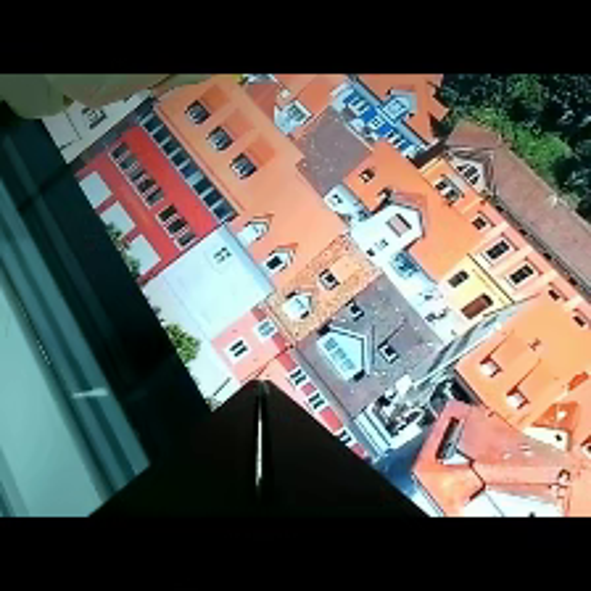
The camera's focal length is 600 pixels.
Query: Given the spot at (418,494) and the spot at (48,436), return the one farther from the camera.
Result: the spot at (48,436)
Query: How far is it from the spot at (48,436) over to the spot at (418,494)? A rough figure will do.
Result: about 0.30 metres
